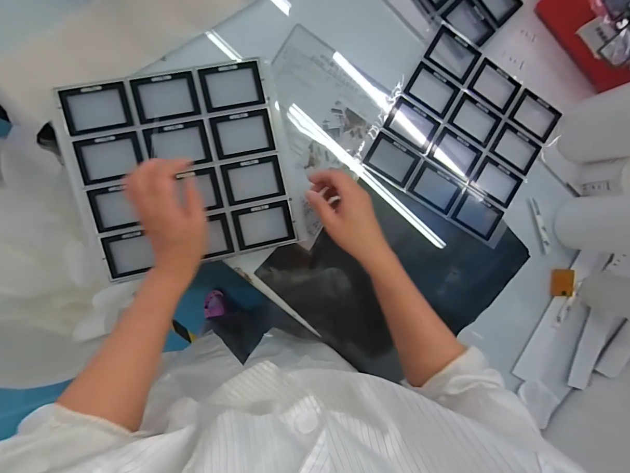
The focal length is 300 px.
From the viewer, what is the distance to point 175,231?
14.05 inches

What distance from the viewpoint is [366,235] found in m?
0.39

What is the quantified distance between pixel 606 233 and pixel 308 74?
23.30 inches

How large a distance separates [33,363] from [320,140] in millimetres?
945

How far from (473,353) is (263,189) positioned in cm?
35.9

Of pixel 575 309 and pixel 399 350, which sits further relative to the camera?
pixel 575 309

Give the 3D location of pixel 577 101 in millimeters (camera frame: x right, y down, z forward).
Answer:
(504, -260, 584)

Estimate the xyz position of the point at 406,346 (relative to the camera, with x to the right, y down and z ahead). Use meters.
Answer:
(0.120, 0.145, 0.399)

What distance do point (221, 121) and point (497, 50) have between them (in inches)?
19.84

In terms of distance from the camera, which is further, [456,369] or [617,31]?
[617,31]

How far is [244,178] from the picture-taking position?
0.45m

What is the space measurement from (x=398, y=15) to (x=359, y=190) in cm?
34.9

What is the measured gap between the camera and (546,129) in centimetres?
55.5

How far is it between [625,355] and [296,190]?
2.090ft

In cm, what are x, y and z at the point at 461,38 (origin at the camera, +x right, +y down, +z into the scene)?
(25.0, -33.8, 51.8)

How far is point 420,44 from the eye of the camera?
20.44 inches

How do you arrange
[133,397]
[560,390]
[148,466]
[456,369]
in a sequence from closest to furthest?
1. [148,466]
2. [133,397]
3. [456,369]
4. [560,390]

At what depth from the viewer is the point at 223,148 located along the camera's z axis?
441 millimetres

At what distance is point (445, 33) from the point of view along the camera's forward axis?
51.3 cm

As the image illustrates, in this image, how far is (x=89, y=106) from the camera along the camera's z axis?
1.363 ft

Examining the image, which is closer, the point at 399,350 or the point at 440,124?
the point at 399,350

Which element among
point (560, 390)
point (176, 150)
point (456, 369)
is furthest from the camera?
point (560, 390)

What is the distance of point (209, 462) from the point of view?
0.18 meters
